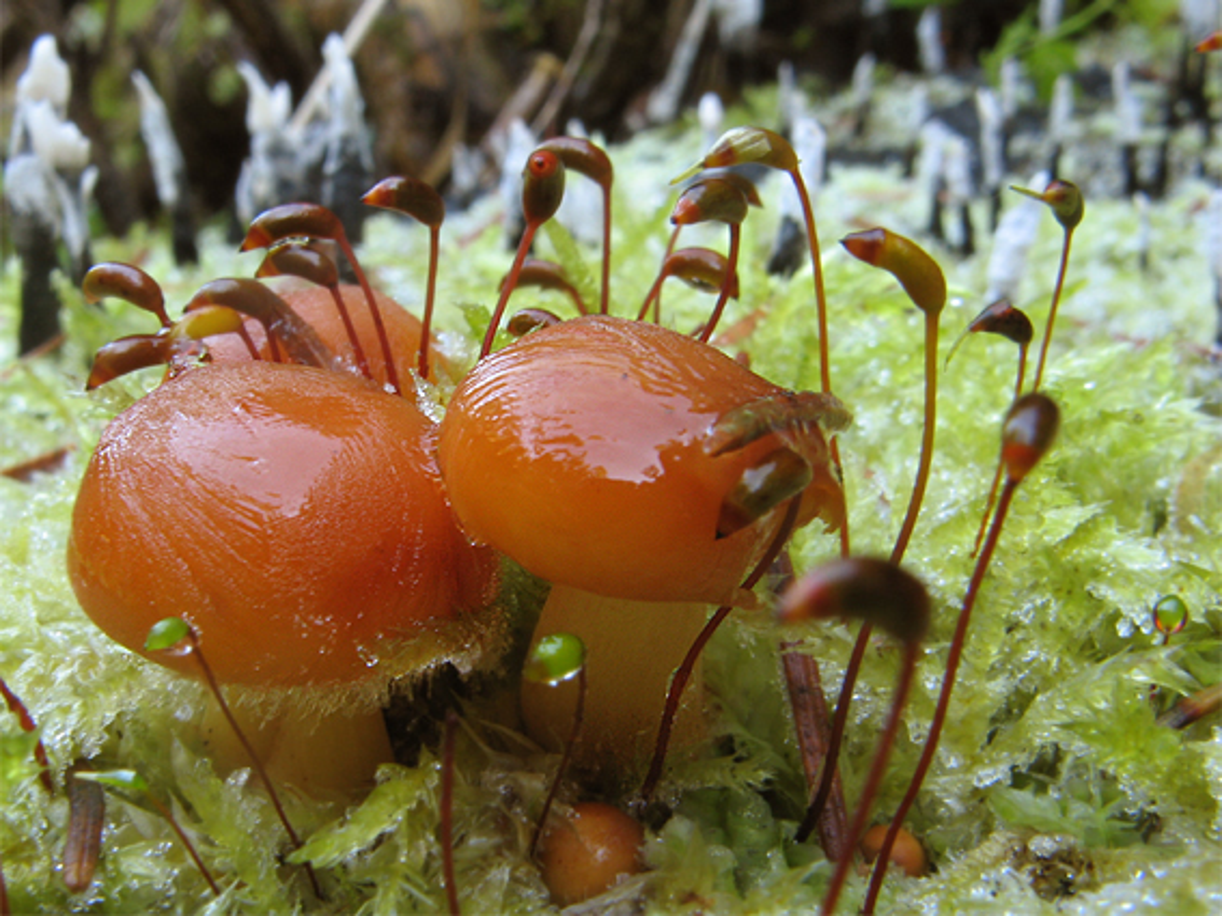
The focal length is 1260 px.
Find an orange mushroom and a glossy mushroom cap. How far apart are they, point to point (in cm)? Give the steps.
Orange mushroom: pixel (623, 501), depth: about 4.9 cm
Glossy mushroom cap: pixel (276, 531), depth: about 5.2 cm
Gap across the image: about 1.4 cm
Depth gap = 5.2 - 4.9 = 0.3 cm
Distance = sqrt(gap across the image^2 + depth gap^2) = sqrt(1.4^2 + 0.3^2) = 1.4 cm
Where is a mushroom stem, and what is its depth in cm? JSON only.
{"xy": [608, 682], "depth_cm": 6.1}
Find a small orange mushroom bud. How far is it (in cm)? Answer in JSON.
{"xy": [589, 852], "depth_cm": 5.8}
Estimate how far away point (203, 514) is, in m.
0.05
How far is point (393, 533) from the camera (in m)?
0.05
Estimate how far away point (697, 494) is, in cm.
4.9
